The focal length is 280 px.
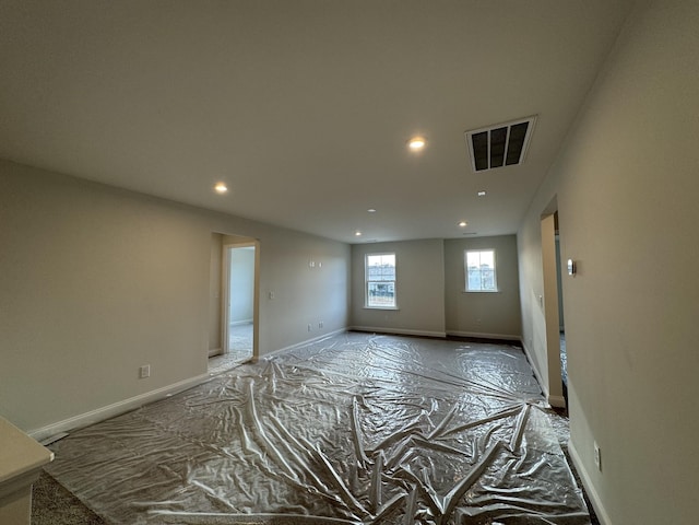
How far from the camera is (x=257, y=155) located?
2.26 metres

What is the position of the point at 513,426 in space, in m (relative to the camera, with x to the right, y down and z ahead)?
(1.56, 1.55, 2.63)

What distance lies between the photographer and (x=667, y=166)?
0.90 m

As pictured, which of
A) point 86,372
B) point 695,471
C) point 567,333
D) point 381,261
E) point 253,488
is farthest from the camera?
point 381,261

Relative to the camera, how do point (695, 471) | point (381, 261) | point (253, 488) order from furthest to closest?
1. point (381, 261)
2. point (253, 488)
3. point (695, 471)

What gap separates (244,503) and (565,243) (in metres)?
2.89

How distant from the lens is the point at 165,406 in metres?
3.07

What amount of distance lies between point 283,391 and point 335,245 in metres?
4.18

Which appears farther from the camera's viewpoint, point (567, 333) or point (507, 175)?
point (507, 175)

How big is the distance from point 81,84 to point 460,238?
6.86m

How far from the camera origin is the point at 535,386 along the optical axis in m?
3.56

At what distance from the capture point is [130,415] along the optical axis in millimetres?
2873

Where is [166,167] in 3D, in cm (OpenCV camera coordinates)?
(-164, -85, 249)

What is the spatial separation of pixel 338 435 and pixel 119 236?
10.0ft

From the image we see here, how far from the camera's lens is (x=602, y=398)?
60.6 inches

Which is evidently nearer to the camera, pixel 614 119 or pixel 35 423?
pixel 614 119

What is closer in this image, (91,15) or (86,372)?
(91,15)

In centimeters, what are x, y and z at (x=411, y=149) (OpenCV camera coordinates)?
(48, -87, 214)

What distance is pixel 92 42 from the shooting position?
46.1 inches

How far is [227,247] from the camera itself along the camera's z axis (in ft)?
17.8

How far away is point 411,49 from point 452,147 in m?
1.04

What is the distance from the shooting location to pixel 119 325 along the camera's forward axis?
2.98 m

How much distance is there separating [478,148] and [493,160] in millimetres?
325
